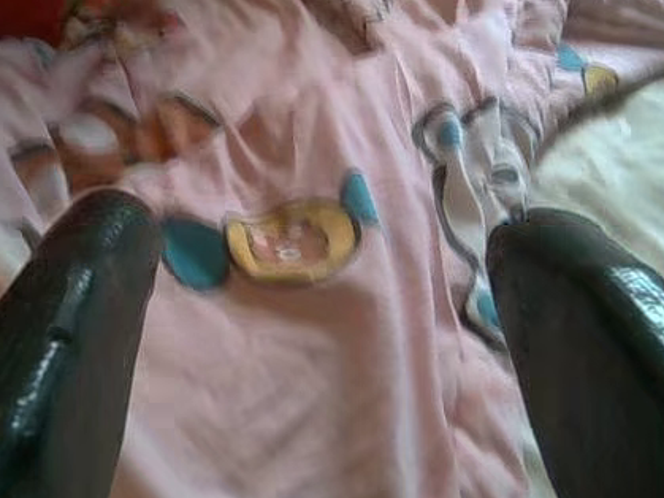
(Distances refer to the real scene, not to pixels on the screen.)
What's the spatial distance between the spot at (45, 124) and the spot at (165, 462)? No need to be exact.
around 30 centimeters
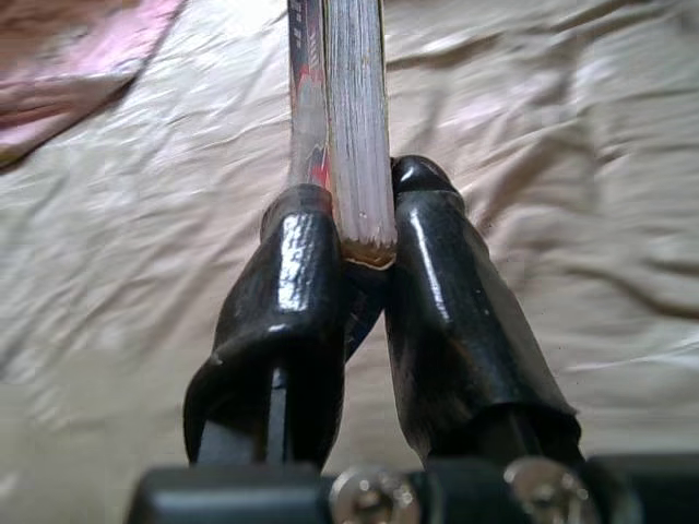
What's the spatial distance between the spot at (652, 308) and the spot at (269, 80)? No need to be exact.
around 58 centimeters
